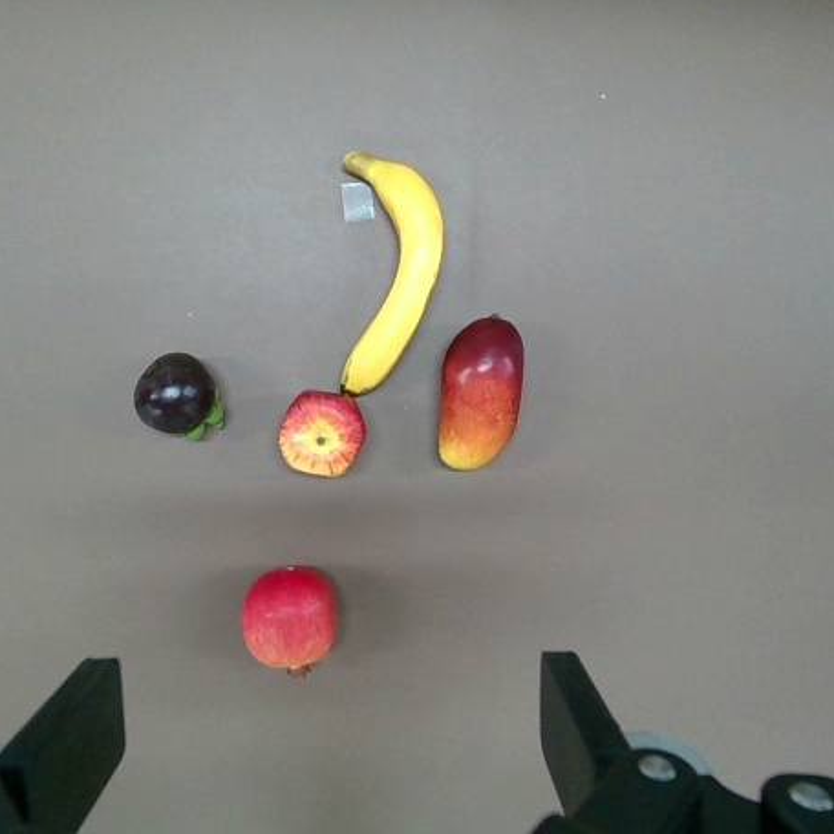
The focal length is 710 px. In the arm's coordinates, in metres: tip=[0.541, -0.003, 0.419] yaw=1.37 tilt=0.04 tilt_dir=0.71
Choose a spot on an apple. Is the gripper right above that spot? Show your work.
Apple: at (322, 434)
Going straight down, the gripper lands at: (353, 431)
Gap right in the picture ~ -0.022 m
Gap up in the picture ~ -0.001 m
Picture right, in the arm's axes = (cos(yaw), sin(yaw)) = (cos(1.37), sin(1.37)) = (0.199, 0.980)
Picture up, in the arm's axes = (-sin(yaw), cos(yaw)) = (-0.980, 0.199)
Move = gap right * picture right + gap up * picture up = -0.022 * (0.199, 0.980) + (-0.001) * (-0.980, 0.199) = (-0.003, -0.022) m
Goal = tip + move = (0.541, -0.003) + (-0.003, -0.022) = (0.538, -0.025) m
Distance to move = sqrt((-0.003)**2 + (-0.022)**2) = 0.022 m
Lined up (within 0.02 m)? 0.022 >= 0.02, so no
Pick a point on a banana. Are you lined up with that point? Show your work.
Banana: at (401, 278)
Going straight down, the gripper lands at: (353, 431)
Gap right in the picture ~ 0.040 m
Gap up in the picture ~ 0.114 m
Picture right, in the arm's axes = (cos(yaw), sin(yaw)) = (cos(1.37), sin(1.37)) = (0.199, 0.980)
Picture up, in the arm's axes = (-sin(yaw), cos(yaw)) = (-0.980, 0.199)
Move = gap right * picture right + gap up * picture up = 0.040 * (0.199, 0.980) + 0.114 * (-0.980, 0.199) = (-0.104, 0.062) m
Goal = tip + move = (0.541, -0.003) + (-0.104, 0.062) = (0.437, 0.059) m
Distance to move = sqrt((-0.104)**2 + 0.062**2) = 0.121 m
Lined up (within 0.02 m)? 0.121 >= 0.02, so no
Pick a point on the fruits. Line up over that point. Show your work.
Fruits: at (289, 617)
Going straight down, the gripper lands at: (353, 431)
Gap right in the picture ~ -0.051 m
Gap up in the picture ~ -0.140 m
Picture right, in the arm's axes = (cos(yaw), sin(yaw)) = (cos(1.37), sin(1.37)) = (0.199, 0.980)
Picture up, in the arm's axes = (-sin(yaw), cos(yaw)) = (-0.980, 0.199)
Move = gap right * picture right + gap up * picture up = -0.051 * (0.199, 0.980) + (-0.140) * (-0.980, 0.199) = (0.127, -0.078) m
Goal = tip + move = (0.541, -0.003) + (0.127, -0.078) = (0.668, -0.081) m
Distance to move = sqrt(0.127**2 + (-0.078)**2) = 0.149 m
Lined up already (within 0.02 m)? 0.149 >= 0.02, so no
